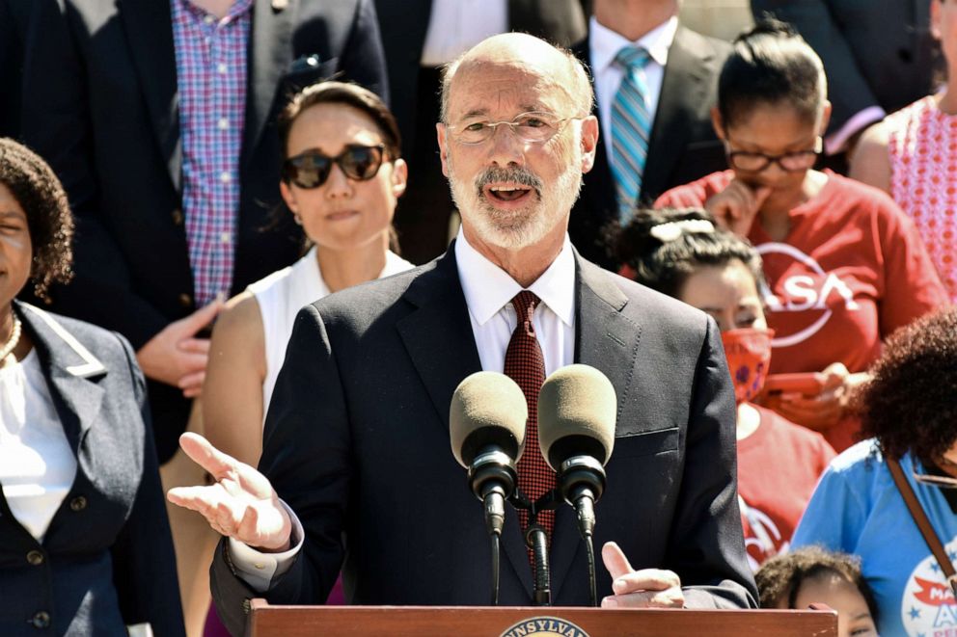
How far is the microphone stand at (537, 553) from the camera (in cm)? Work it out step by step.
Opposite edges: (550, 490), (547, 605)
True size parallel to the image plane ≈ 17.7 cm
Apparent size = √((550 - 547)² + (605 - 490)²) = 115 px
Focal length ≈ 3060 px
Depth = focal length · true size / apparent size = 3060 · 17.7 / 115 = 471.0 cm
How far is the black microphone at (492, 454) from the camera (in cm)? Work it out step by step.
Opposite edges: (508, 376), (489, 531)
True size parallel to the image plane ≈ 24.2 cm
Apparent size = √((508 - 489)² + (531 - 376)²) = 156 px
Depth = focal length · true size / apparent size = 3060 · 24.2 / 156 = 474.7 cm
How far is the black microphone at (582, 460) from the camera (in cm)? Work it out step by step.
Opposite edges: (583, 364), (583, 535)
True size parallel to the image plane ≈ 26.8 cm
Apparent size = 535 - 364 = 171 px
Depth = focal length · true size / apparent size = 3060 · 26.8 / 171 = 479.6 cm
